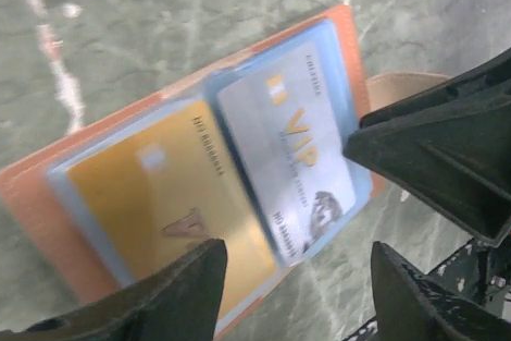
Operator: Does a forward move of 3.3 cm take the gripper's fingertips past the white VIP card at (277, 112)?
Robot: nope
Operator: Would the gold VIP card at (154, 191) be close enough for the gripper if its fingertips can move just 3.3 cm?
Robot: nope
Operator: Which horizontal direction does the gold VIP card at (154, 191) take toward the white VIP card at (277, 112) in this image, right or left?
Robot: right
